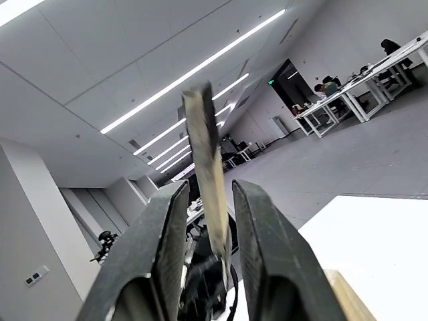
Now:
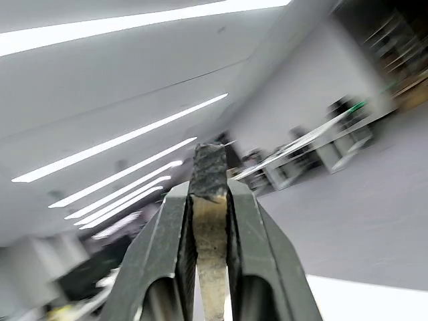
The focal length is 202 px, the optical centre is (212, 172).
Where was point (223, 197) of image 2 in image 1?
moved
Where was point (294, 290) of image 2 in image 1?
on the gripper
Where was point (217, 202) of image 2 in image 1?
moved
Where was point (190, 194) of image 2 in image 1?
on the gripper
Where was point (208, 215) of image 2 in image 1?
moved
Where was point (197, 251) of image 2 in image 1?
on the gripper
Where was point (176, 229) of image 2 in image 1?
on the gripper
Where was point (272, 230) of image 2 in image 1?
on the gripper
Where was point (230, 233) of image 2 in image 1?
on the gripper
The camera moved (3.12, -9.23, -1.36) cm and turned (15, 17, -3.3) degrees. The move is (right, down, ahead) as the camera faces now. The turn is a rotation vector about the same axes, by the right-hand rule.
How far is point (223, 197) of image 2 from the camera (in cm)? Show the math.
Same point in image 1: it moved, so can't triangulate
Estimated depth ≈ 6.8 cm
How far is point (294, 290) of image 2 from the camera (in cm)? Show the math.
Same point in image 1: it moves with the camera, so can't triangulate
Estimated depth ≈ 5.2 cm
